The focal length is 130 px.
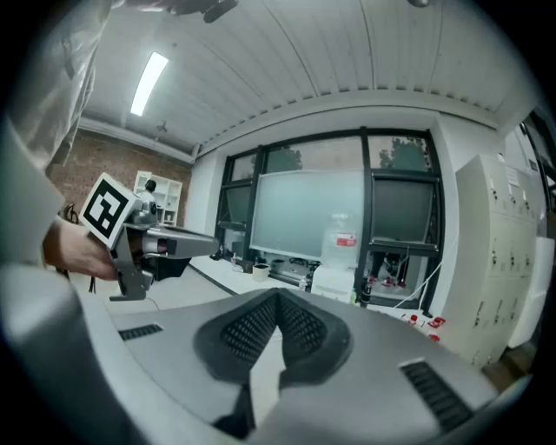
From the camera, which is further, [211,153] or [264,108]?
[211,153]

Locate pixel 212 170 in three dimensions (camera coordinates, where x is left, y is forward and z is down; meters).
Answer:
(1.376, 2.443, -1.059)

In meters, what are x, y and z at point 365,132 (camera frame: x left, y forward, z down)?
(-1.165, 1.382, -1.210)

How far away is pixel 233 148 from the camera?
2412mm

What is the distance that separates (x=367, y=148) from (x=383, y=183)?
51.0 cm

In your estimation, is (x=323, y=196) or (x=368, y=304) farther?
(x=323, y=196)

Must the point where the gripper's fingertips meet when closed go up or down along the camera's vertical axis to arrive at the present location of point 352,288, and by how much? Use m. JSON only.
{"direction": "down", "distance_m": 0.423}

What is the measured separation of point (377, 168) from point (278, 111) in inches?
64.39

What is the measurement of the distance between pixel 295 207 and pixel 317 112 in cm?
135.5

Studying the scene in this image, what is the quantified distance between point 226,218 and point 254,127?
1.772 m

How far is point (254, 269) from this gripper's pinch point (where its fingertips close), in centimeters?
173.3

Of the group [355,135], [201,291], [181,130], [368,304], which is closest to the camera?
[368,304]

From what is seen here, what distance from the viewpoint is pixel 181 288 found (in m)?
1.648

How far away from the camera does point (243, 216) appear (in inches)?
91.75

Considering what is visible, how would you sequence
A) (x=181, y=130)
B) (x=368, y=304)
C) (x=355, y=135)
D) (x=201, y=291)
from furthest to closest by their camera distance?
(x=181, y=130) > (x=201, y=291) > (x=355, y=135) > (x=368, y=304)

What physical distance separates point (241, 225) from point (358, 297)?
2.032 m

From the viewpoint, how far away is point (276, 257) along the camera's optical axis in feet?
6.553

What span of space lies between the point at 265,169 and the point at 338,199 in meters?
1.361

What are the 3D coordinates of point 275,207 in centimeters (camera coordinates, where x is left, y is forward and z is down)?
(5.0, 202.1, -22.8)

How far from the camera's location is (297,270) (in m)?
1.822

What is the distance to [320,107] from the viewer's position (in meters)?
1.375

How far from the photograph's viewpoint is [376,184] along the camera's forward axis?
1338 mm

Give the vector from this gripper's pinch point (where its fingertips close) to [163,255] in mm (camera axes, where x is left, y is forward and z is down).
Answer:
(158, 43, -6)

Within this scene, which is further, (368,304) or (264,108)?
(264,108)

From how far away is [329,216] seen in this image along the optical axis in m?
1.003

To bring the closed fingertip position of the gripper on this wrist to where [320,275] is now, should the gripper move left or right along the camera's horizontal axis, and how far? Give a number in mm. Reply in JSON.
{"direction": "right", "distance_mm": 320}

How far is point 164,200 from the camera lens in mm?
2244
